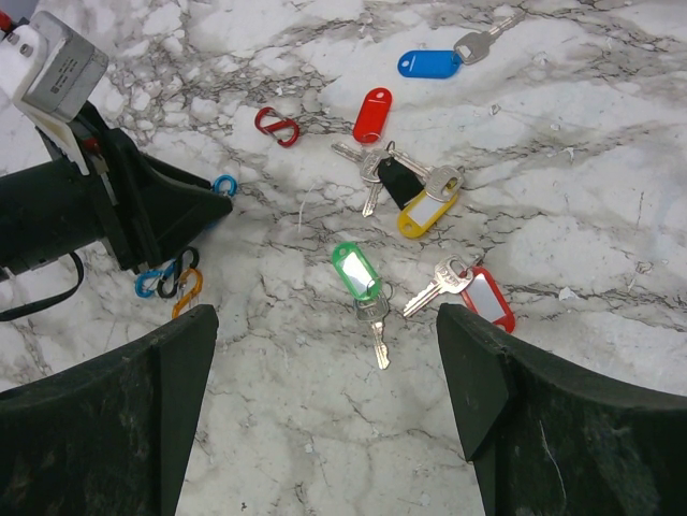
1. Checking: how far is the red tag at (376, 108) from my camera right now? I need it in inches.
12.7 in
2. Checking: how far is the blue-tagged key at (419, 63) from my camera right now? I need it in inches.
12.5 in
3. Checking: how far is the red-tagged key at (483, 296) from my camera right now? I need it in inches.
10.4 in
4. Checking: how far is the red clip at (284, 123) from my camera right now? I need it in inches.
13.8 in
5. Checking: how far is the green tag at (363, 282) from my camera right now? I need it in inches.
11.7 in
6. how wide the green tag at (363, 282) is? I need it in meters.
0.021 m
